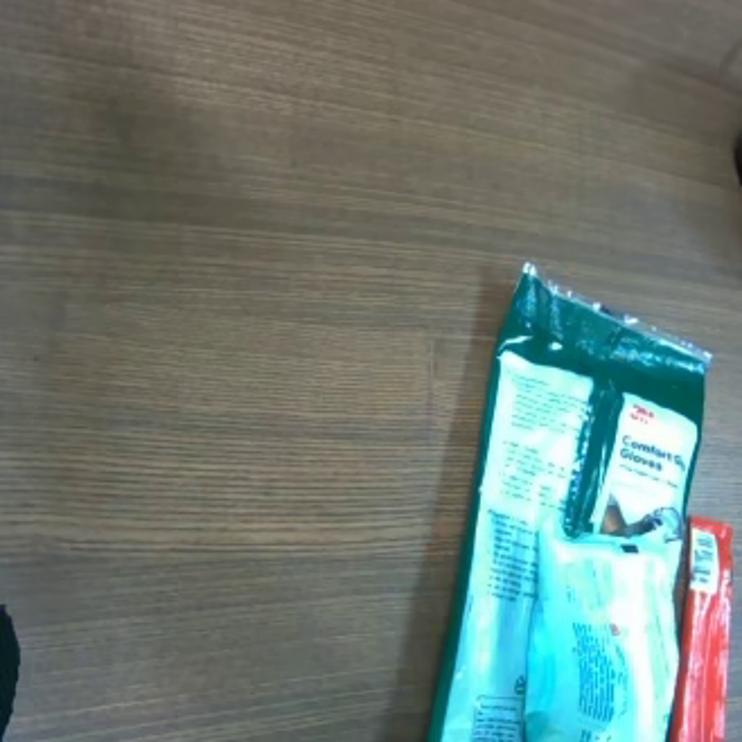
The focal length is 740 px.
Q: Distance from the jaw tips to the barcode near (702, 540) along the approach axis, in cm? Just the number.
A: 24.4
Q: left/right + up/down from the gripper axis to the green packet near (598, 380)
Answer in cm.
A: right by 10.1, down by 9.4
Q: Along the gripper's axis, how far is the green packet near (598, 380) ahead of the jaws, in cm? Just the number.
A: 26.2
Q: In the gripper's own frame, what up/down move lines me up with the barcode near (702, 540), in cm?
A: down by 18.2
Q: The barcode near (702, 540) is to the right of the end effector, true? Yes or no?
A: yes
